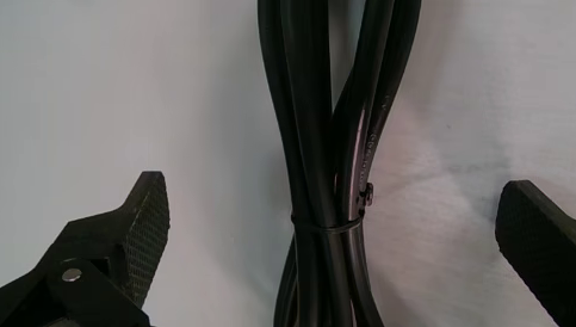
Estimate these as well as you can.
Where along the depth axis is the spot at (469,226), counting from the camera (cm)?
16.3
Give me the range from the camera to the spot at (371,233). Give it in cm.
17.9
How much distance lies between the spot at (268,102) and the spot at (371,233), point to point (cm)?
5.8
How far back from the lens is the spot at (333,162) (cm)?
15.1
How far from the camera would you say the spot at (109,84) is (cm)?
21.9
